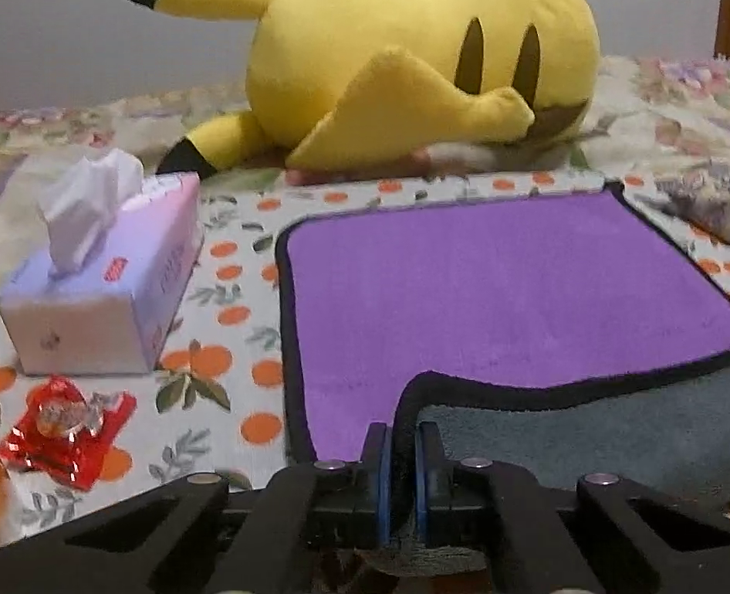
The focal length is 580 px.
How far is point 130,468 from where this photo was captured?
9.66 inches

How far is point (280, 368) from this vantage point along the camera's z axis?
0.985 feet

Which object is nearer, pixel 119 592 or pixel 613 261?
pixel 119 592

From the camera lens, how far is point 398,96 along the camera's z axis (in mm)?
462

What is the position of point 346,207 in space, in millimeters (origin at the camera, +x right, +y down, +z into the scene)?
(-15, -72, 460)

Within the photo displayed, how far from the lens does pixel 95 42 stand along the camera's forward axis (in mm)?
1387

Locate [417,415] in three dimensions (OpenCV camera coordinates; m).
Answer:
(0.015, 0.034, 0.161)

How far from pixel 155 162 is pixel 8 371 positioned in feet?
1.265

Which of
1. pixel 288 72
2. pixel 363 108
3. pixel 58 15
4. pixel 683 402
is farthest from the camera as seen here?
pixel 58 15

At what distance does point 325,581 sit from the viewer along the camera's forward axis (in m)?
0.197

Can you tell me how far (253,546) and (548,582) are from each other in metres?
0.040

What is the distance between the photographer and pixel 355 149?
508 mm

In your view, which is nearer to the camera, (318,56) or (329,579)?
(329,579)

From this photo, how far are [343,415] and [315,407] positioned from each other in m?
0.015

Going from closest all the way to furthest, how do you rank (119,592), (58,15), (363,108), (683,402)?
1. (119,592)
2. (683,402)
3. (363,108)
4. (58,15)

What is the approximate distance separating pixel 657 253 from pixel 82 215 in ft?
1.227

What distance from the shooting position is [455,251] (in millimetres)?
390

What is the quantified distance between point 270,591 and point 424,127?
1.552 feet

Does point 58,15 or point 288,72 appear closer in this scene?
point 288,72

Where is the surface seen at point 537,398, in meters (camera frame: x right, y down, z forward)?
(0.061, 0.036, 0.195)

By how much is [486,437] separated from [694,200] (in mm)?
359

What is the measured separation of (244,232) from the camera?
0.431m

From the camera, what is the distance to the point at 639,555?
6.6 centimetres
